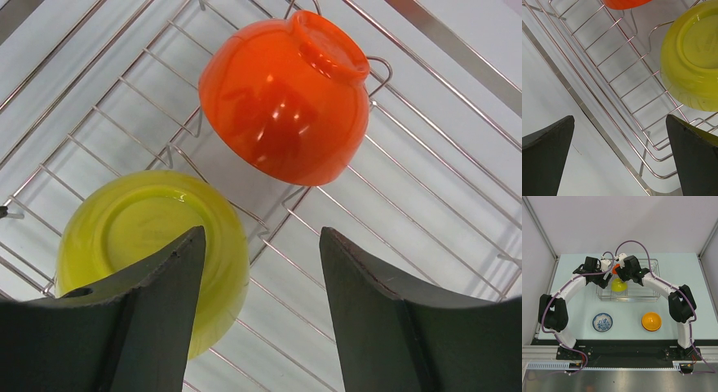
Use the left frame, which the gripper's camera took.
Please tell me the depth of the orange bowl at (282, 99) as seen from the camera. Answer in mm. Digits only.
163
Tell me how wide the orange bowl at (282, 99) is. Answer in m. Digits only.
0.099
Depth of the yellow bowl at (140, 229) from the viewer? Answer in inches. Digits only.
6.3
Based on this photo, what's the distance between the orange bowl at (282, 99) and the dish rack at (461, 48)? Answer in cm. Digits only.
11.5
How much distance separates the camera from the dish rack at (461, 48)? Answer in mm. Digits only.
185
